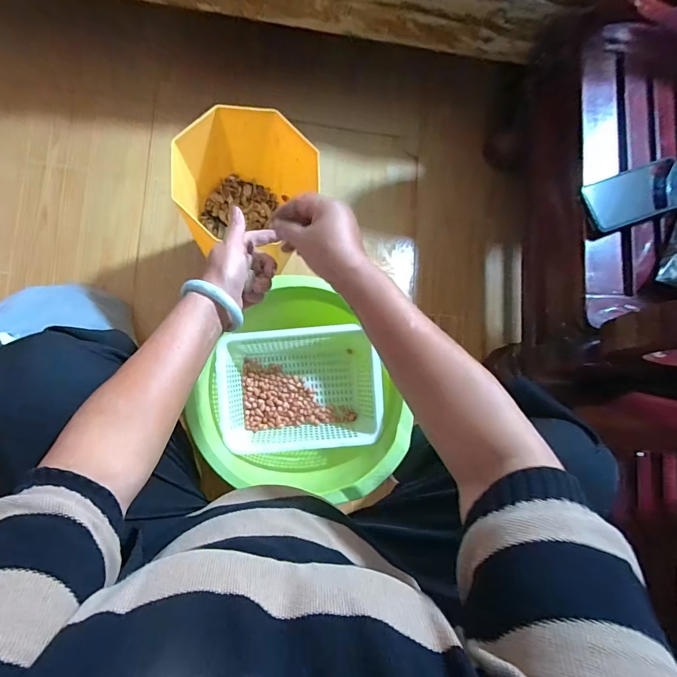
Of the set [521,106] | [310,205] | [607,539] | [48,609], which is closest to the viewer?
[48,609]

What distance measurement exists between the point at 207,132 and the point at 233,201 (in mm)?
129

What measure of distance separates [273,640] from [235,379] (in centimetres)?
57.4

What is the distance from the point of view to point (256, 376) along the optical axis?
2.520 ft

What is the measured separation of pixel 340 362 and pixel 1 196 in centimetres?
74.8

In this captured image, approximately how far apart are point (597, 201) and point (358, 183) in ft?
1.598

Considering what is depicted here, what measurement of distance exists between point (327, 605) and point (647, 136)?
2.767 ft

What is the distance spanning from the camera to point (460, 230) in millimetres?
994

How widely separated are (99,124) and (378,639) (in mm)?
1023

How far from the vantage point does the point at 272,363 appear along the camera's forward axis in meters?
0.780

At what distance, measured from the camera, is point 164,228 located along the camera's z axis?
32.01 inches

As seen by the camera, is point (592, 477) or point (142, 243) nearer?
point (592, 477)

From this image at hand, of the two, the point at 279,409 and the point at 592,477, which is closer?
the point at 592,477

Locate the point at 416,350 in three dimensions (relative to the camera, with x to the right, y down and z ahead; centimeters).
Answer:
(6.4, 1.4, 35.5)

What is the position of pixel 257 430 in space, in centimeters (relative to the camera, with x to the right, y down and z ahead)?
(-16.7, 18.9, 75.3)

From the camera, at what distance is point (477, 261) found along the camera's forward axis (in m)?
0.964

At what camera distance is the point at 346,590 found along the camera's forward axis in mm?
237

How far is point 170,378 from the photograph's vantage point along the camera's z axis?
353 mm

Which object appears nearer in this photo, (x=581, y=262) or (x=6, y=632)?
(x=6, y=632)

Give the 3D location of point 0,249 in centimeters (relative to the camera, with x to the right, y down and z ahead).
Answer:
(-67.0, -17.1, 73.0)

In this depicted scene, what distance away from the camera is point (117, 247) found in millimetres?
798

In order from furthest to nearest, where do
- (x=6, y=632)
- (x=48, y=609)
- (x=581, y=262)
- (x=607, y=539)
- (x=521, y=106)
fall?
(x=521, y=106) → (x=581, y=262) → (x=607, y=539) → (x=48, y=609) → (x=6, y=632)

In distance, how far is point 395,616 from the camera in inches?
8.93
